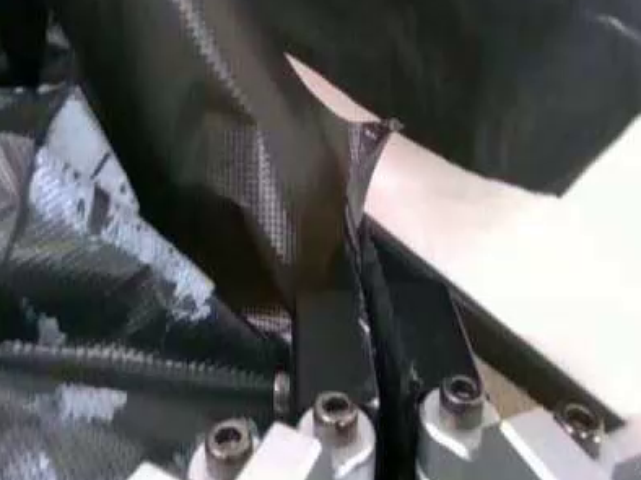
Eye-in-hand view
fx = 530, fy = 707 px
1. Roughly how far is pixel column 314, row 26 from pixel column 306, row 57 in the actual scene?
1.0 inches
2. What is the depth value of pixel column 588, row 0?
13.0 inches
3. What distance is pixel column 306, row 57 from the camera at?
16.7 inches
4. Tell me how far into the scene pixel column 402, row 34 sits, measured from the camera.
15.0 inches
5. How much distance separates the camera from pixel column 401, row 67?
15.8 inches
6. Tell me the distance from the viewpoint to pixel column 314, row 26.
15.9 inches
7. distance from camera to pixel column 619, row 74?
14.4 inches
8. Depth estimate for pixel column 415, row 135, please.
17.4 inches
